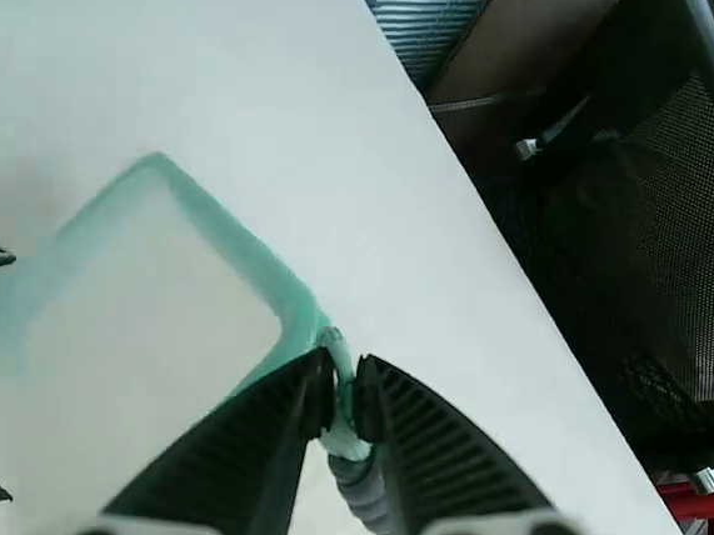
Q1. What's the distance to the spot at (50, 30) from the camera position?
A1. Its depth is about 38.8 centimetres.

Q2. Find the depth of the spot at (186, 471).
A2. 9.1 centimetres.

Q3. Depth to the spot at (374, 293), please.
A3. I'd estimate 43.6 centimetres.

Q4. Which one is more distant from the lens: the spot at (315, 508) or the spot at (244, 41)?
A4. The spot at (244, 41).

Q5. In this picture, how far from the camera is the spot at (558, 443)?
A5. 46.9 centimetres from the camera.

